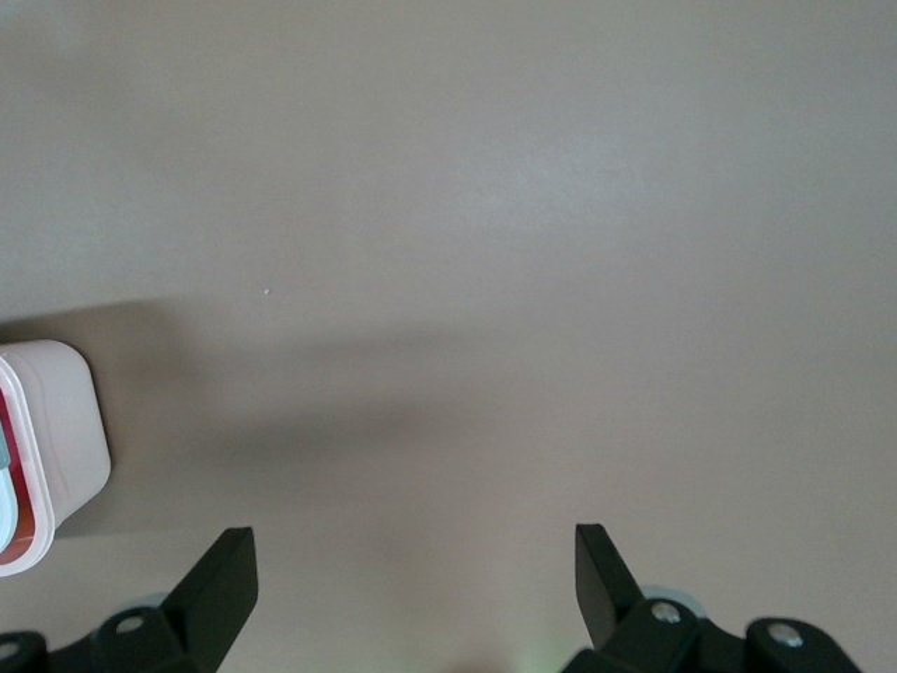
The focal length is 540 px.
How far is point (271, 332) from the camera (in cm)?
62.0
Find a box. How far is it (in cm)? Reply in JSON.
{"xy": [58, 449], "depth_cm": 54.6}
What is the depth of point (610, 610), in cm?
11.4
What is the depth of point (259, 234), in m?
0.60
